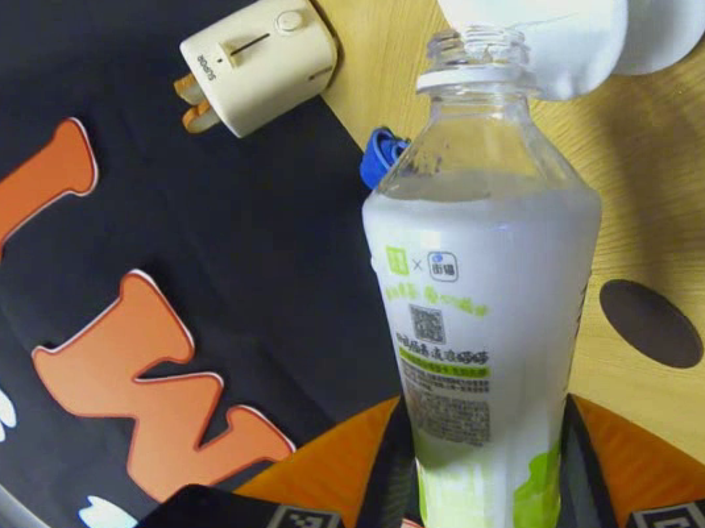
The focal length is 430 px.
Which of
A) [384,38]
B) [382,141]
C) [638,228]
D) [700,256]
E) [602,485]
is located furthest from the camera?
[382,141]

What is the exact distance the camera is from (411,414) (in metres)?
0.115

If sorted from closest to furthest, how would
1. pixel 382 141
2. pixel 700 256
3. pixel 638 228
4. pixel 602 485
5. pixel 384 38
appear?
1. pixel 602 485
2. pixel 700 256
3. pixel 638 228
4. pixel 384 38
5. pixel 382 141

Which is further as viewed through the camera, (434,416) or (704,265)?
(704,265)

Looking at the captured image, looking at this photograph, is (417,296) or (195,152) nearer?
(417,296)

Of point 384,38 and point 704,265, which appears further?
point 384,38

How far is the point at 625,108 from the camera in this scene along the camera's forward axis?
0.143 metres

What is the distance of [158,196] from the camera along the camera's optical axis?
537mm

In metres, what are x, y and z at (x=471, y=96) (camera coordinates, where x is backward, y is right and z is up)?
(-0.088, 0.026, 0.044)

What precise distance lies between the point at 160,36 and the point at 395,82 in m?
0.406

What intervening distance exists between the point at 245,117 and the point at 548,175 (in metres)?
0.448

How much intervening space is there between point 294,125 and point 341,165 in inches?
3.87

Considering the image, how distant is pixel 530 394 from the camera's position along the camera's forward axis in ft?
0.301

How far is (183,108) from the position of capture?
0.527m

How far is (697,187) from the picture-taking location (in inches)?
5.30

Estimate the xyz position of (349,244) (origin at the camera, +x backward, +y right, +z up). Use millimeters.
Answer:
(-612, -4, 32)

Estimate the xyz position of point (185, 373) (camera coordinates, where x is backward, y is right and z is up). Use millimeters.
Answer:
(-573, -257, -181)

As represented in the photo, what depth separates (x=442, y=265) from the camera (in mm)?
81

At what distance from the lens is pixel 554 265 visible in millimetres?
78

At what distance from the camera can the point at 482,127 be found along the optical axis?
8.8cm

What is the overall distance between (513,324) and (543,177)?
0.036 meters

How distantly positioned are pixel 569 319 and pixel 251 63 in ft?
1.346

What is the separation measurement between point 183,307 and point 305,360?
192mm
